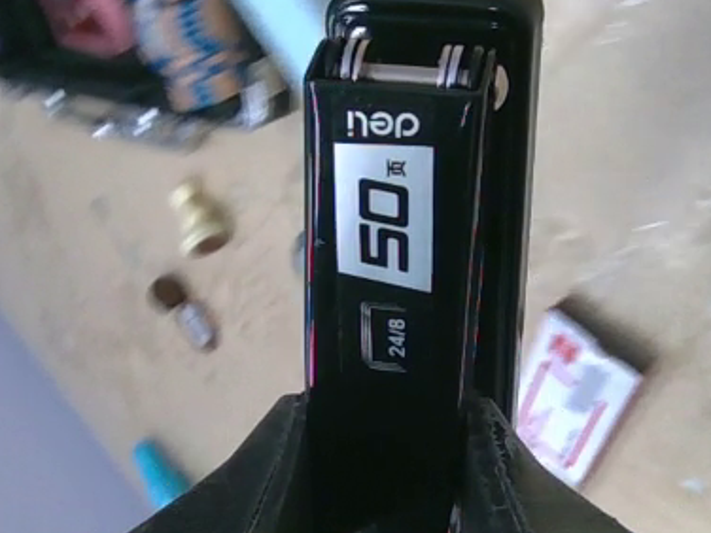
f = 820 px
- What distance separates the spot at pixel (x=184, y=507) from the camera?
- About 9.1 centimetres.
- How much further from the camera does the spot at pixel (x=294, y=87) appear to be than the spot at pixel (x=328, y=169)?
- About 20.8 centimetres.
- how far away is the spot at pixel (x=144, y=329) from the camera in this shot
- About 59.5 centimetres.
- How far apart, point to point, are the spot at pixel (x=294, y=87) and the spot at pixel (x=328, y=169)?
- About 21.6 centimetres.
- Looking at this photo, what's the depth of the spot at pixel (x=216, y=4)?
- About 30.4 centimetres.
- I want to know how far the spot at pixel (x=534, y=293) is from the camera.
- About 29.7 centimetres.
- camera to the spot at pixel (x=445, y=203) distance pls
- About 10.9 centimetres.
